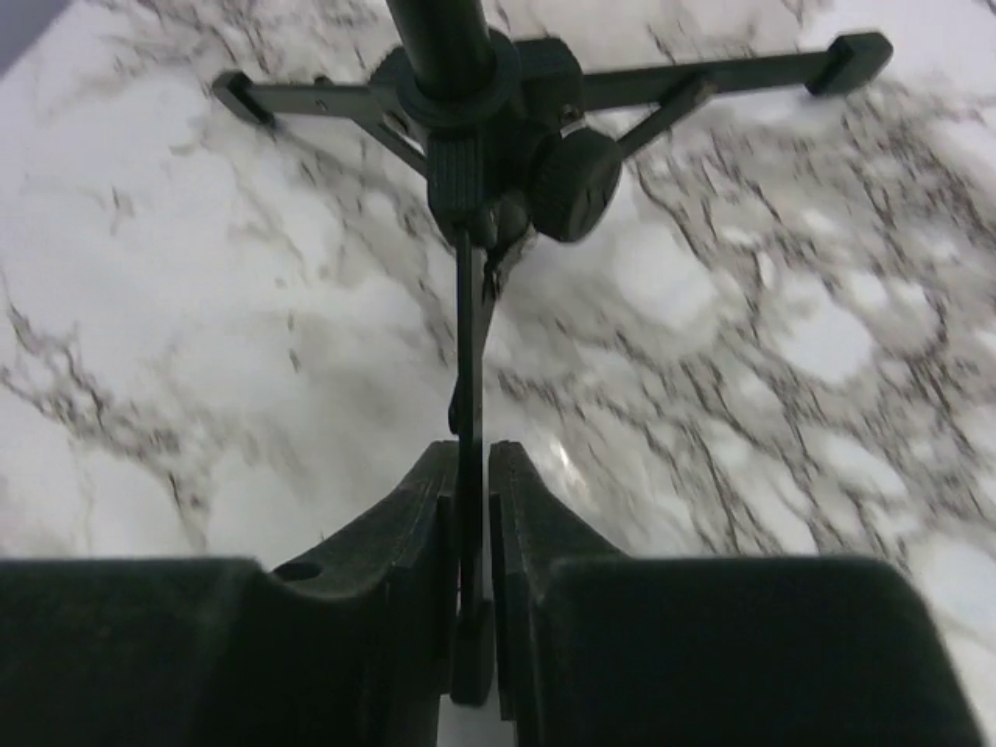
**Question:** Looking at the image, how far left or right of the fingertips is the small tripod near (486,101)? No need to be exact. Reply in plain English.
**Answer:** 3mm right.

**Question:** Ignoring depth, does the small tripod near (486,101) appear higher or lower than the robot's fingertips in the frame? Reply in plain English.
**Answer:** In the frame, the small tripod near (486,101) appears higher than the robot's fingertips.

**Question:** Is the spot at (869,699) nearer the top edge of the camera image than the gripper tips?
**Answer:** No.

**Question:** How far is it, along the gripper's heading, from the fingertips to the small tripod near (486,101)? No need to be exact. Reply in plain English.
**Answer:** 25mm from the fingertips.

